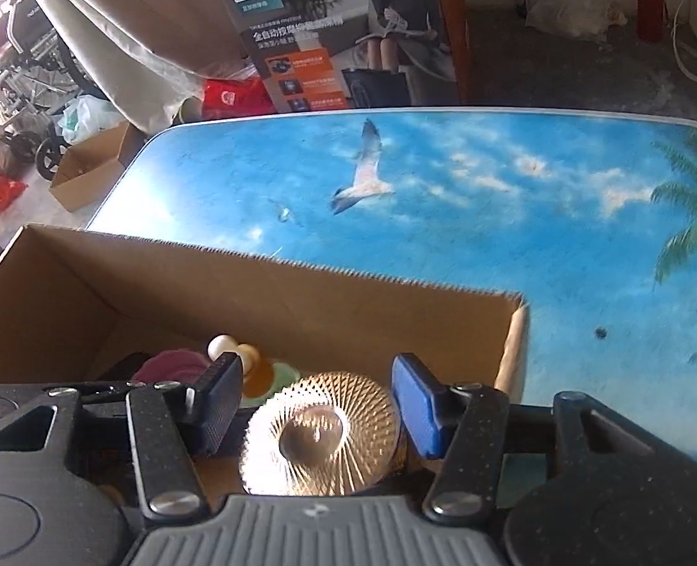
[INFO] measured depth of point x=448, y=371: 21 cm.
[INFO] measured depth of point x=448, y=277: 30 cm.
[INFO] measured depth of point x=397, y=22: 82 cm.
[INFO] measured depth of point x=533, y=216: 30 cm.
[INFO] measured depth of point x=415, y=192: 34 cm.
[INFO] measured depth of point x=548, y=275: 27 cm.
